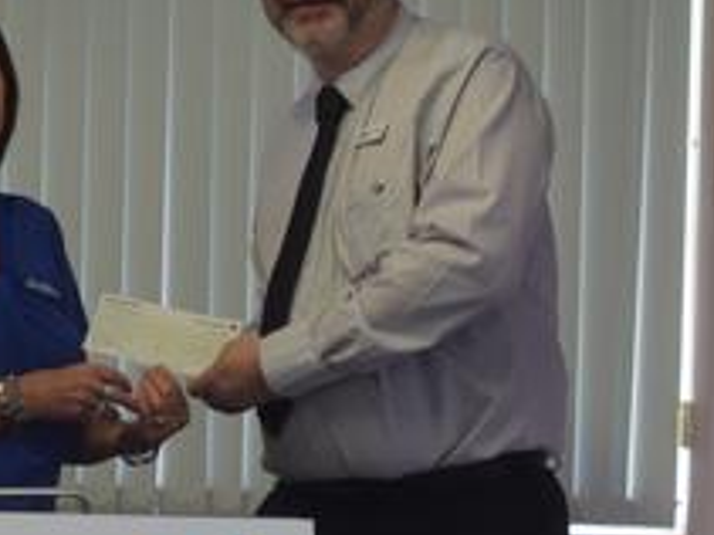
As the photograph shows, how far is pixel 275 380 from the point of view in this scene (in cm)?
176

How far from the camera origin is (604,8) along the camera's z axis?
331cm

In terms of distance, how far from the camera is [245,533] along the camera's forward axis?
1501mm

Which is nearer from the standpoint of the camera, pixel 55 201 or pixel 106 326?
pixel 106 326

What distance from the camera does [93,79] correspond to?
10.4 feet

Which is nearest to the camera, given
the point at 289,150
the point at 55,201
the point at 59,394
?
the point at 59,394

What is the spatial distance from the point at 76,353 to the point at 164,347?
151 mm

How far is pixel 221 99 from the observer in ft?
10.6

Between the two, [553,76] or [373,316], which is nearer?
[373,316]

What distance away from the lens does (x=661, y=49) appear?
3.33 meters

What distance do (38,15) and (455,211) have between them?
165cm

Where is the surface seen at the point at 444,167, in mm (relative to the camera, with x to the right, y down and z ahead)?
(95, -111, 1824)

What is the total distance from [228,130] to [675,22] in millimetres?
915

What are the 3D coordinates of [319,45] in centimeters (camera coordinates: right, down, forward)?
(-5, -26, 193)

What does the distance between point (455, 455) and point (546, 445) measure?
0.13m

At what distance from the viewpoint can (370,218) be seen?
1861 mm

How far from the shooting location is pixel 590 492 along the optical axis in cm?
325

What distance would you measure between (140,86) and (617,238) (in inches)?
39.5

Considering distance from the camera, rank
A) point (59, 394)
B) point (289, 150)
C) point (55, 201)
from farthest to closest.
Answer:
point (55, 201) > point (289, 150) > point (59, 394)

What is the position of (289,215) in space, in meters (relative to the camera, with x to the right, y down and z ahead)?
(-0.08, -0.06, 1.97)

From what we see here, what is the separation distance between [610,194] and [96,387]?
1767mm

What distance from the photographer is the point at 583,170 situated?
329cm

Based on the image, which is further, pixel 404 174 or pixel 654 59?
pixel 654 59
